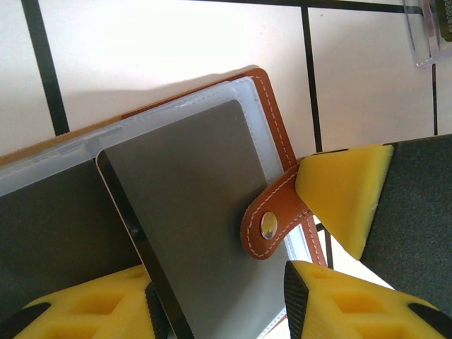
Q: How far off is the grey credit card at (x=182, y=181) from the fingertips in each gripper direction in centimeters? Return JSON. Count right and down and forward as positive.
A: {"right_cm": -1.4, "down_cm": -3.2, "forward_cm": 0.5}
